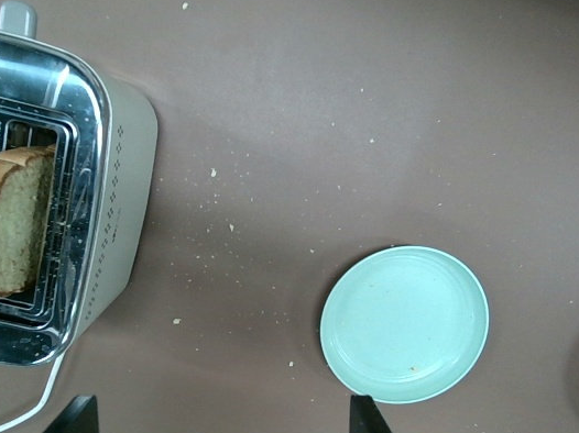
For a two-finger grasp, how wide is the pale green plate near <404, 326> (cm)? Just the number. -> 19.9
